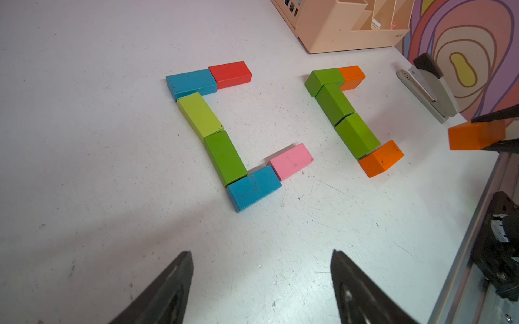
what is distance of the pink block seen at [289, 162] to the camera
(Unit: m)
The pink block seen at [289, 162] sits 0.236 meters from the camera.
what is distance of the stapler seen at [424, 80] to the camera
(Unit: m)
The stapler seen at [424, 80] sits 0.417 meters from the camera.
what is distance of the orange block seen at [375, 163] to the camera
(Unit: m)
The orange block seen at [375, 163] sits 0.270 meters from the camera.
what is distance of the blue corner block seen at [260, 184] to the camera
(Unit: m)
The blue corner block seen at [260, 184] sits 0.211 meters from the camera.
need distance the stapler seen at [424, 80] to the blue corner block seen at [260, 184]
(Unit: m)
Taking depth into account, the stapler seen at [424, 80] and the blue corner block seen at [260, 184] are 0.473 meters apart.
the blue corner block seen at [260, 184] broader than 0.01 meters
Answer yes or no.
yes
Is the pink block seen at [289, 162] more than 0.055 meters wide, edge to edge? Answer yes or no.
no
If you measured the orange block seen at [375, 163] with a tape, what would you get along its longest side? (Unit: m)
The overall length of the orange block seen at [375, 163] works out to 0.064 meters.
